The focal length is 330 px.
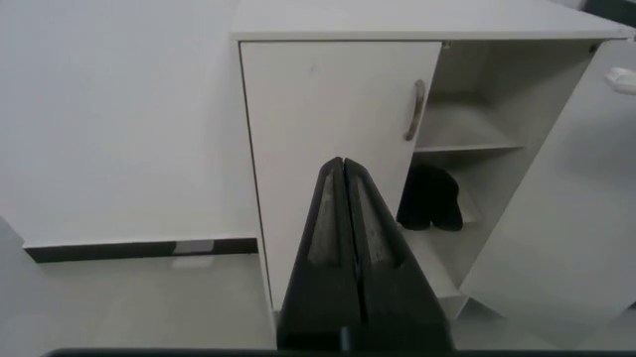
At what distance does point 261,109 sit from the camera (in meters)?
0.425

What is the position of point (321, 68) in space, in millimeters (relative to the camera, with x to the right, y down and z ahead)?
(6, -141, 400)

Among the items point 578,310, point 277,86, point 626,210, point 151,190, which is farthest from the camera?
point 151,190

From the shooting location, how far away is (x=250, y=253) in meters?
1.016

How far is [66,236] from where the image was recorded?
3.021 feet

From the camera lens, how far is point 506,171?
63.4 centimetres

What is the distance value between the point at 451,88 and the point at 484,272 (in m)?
0.427

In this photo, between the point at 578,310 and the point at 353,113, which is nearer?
the point at 353,113

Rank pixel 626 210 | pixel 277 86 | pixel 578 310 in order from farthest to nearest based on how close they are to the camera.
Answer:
pixel 578 310
pixel 626 210
pixel 277 86

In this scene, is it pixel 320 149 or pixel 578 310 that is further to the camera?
pixel 578 310

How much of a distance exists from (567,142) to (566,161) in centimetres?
3.6

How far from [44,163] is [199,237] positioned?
420 millimetres

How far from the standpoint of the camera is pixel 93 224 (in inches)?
35.43

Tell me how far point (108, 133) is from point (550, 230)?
3.090 feet

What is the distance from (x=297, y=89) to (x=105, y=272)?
0.902 meters

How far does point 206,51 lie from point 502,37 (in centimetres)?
50.6

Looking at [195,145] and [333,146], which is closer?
[333,146]

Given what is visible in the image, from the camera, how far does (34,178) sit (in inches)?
30.69

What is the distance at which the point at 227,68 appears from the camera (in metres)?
0.644

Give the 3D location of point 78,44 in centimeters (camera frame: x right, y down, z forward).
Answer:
(-44.6, -25.8, 59.4)

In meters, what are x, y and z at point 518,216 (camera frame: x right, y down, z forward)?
(0.394, 0.068, 0.626)

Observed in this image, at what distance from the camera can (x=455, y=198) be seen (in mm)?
732

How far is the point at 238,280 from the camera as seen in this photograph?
0.956 m
